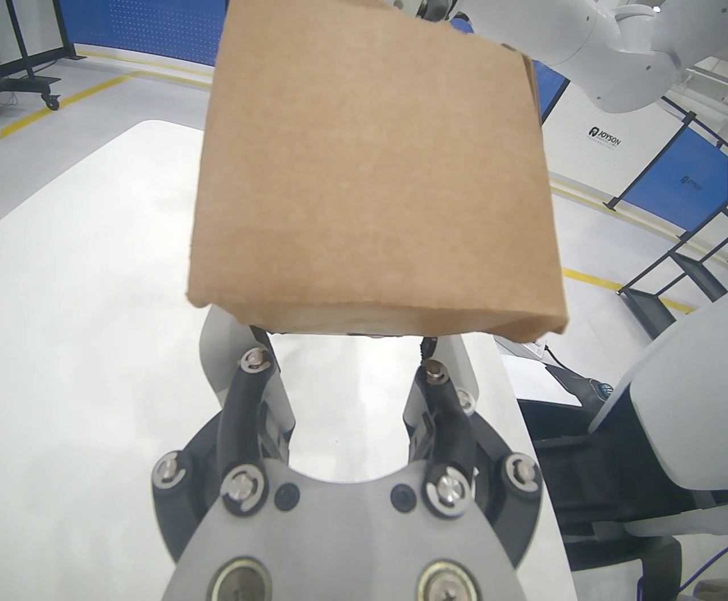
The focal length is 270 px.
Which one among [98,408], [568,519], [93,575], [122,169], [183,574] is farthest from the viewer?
[568,519]

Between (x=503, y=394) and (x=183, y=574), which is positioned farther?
(x=503, y=394)

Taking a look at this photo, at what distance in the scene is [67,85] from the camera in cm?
179.8

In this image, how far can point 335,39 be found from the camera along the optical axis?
0.209 ft

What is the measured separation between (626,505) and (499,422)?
0.476 m

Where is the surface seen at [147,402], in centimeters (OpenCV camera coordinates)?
(-15.4, 7.5, 20.3)

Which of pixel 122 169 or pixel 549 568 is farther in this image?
pixel 122 169

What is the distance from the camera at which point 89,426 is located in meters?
0.181

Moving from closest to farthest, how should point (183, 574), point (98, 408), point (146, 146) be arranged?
point (183, 574) → point (98, 408) → point (146, 146)

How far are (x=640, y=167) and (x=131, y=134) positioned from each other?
4402mm

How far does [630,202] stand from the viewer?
298.6 cm

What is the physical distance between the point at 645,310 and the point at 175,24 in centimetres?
417.1

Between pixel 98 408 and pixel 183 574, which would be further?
pixel 98 408

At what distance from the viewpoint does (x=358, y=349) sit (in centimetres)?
28.8

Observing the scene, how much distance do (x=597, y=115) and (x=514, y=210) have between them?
3805 millimetres

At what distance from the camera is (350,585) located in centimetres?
4.6

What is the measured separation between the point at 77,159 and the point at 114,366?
1813mm

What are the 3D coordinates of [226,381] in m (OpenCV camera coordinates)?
(-0.038, 0.024, 0.085)

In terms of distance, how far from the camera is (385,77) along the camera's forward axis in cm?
6.4

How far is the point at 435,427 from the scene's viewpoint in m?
0.076

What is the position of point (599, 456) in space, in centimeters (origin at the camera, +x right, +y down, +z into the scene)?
(50.8, 30.5, 51.0)

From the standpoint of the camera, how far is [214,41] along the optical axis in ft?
7.049

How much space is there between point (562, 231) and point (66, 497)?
114.88 inches
